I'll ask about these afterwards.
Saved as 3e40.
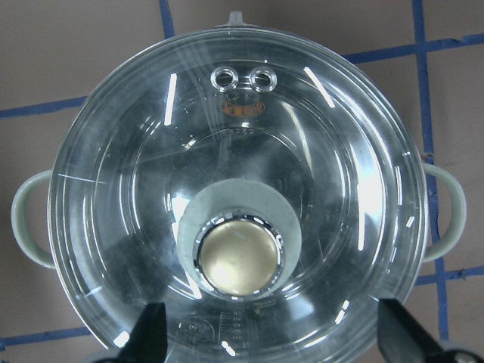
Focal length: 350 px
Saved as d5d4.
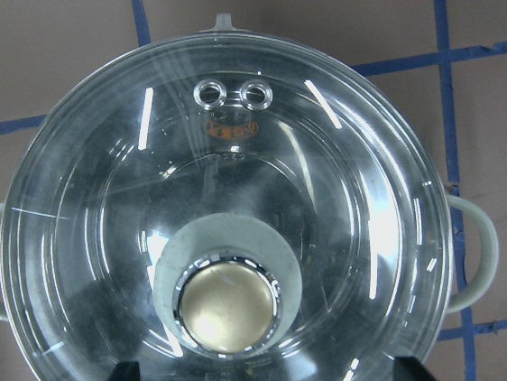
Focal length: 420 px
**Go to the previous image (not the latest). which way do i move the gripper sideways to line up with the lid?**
Left

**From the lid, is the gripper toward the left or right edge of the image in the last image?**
Right

